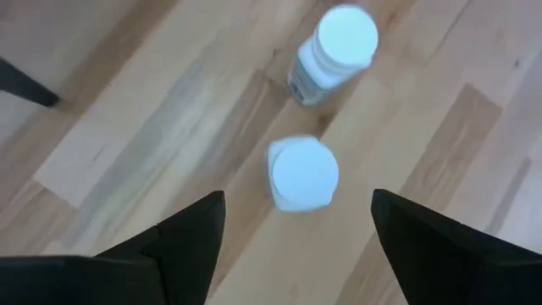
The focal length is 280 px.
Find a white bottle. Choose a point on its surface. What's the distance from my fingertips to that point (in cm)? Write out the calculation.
Where the fingertips would meet: at (299, 203), depth: about 11.0 cm
White bottle: at (335, 53), depth: about 16.8 cm
Ahead = object depth - fingertip depth = 16.8 - 11.0 = 5.8 cm
Right of the fingertips: about 2.8 cm
Down from the fingertips: about -8.1 cm
Straight-line distance = sqrt(ahead^2 + right^2 + down^2) = sqrt(5.8^2 + 2.8^2 + (-8.1)^2) = 10.3 cm
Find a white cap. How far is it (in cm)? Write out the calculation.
Location: (347, 32)
Edge pixels: (315, 36), (378, 36)
Apparent size = 378 - 315 = 63 px
Real size: about 4.0 cm
Distance from the camera = focal length * real size / apparent size = 280 * 4.0 / 63 = 17.8 cm
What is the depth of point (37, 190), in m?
0.22
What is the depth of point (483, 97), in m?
0.27
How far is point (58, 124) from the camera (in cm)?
22.5
